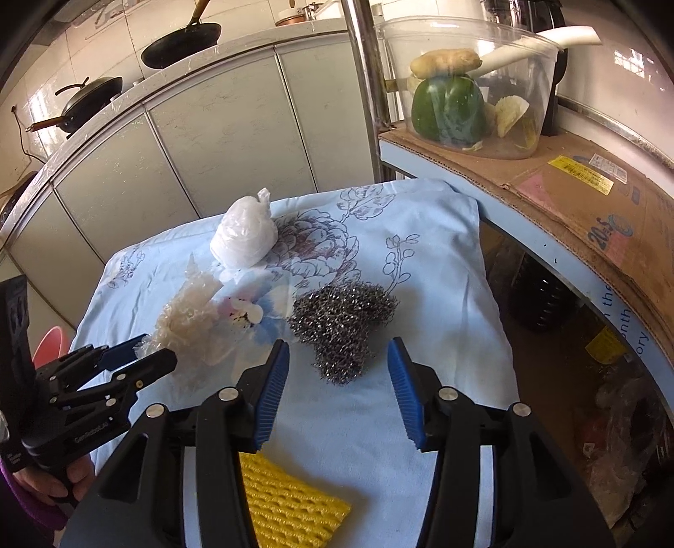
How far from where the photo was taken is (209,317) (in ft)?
0.609

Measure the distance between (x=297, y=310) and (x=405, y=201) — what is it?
0.144 meters

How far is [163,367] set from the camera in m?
0.146

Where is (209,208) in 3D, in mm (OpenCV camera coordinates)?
(-406, -220, 727)

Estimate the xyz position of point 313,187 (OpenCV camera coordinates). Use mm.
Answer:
(-87, -314, 858)

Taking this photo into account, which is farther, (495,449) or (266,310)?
(266,310)

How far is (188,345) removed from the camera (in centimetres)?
17.1

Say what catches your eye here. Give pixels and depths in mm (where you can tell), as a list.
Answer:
- yellow foam net (291, 502)
- steel wool scourer (343, 327): 134 mm
- pink bin (49, 346)

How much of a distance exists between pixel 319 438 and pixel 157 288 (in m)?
0.252

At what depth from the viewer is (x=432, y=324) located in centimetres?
16.1

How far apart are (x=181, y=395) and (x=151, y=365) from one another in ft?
0.139

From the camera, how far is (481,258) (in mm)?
193

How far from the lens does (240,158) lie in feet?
2.220

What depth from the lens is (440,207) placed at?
0.714 feet

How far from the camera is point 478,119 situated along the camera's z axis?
21.6 centimetres

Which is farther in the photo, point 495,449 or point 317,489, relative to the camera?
point 317,489

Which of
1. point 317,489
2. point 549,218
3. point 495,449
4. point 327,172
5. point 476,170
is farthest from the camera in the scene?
point 327,172

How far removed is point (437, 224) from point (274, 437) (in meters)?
0.208
